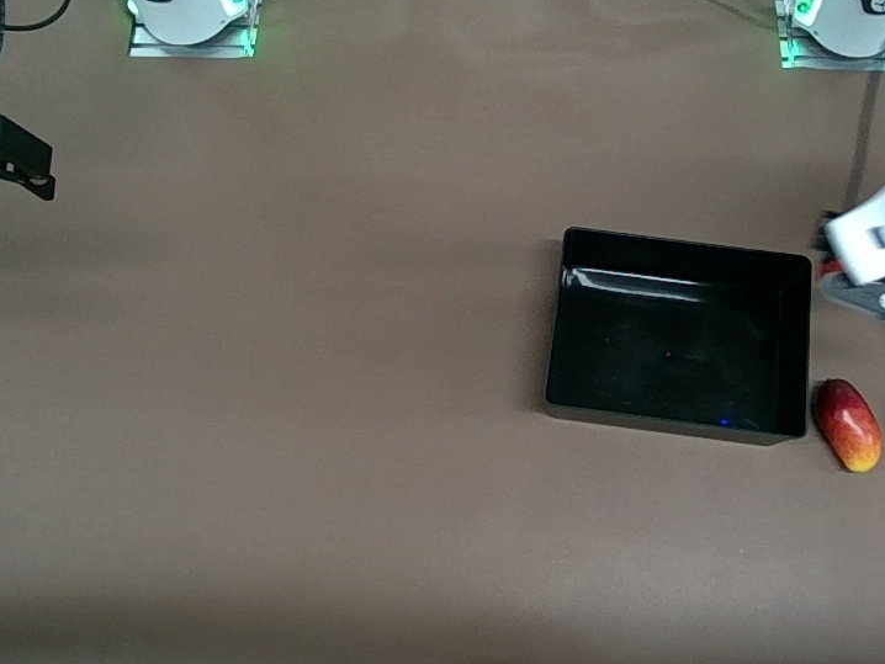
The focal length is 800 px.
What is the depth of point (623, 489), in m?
1.044
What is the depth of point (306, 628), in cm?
98.8
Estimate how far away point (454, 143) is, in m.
1.211
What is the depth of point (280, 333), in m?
1.111
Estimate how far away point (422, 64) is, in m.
1.251
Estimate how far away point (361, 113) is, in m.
1.223
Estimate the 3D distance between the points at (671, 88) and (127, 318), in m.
0.866
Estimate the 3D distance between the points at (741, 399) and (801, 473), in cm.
12.1
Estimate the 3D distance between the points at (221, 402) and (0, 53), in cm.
69.9
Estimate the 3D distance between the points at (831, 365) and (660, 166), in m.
0.375
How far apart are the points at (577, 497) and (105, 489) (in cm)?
61.2
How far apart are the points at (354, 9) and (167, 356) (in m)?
0.620
